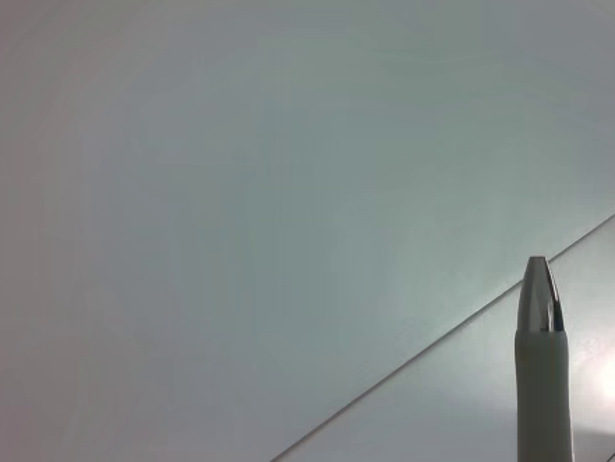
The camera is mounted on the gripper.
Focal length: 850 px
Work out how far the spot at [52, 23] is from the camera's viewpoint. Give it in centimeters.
~37.5 centimeters.
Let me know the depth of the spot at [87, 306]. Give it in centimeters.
~43.8 centimeters.
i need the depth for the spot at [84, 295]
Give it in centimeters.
~43.4 centimeters.
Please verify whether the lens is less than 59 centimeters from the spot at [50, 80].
Yes.
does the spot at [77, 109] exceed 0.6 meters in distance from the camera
No.
